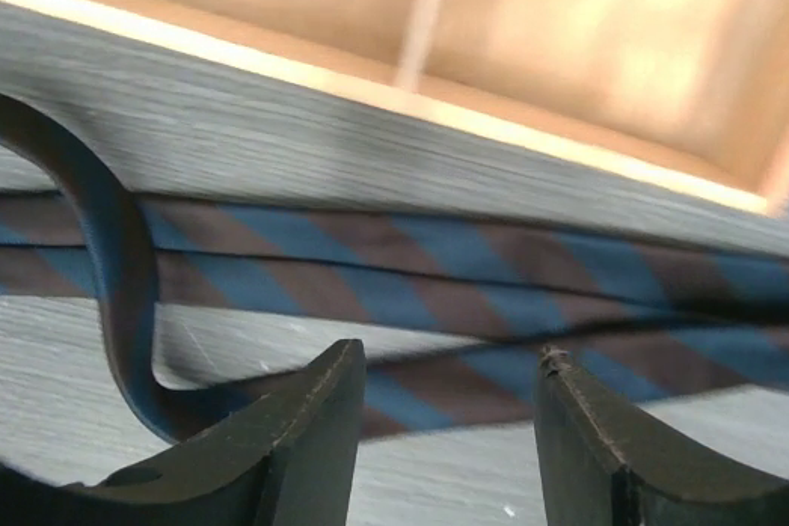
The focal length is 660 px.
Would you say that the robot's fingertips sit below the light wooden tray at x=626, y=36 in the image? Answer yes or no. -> yes
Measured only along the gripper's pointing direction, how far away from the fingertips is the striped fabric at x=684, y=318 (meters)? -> 0.067 meters
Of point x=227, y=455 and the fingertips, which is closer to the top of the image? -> the fingertips
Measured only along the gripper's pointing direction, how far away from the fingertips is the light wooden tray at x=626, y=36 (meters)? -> 0.114 meters
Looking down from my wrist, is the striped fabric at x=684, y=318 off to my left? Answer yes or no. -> no
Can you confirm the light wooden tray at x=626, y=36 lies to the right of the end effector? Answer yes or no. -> yes
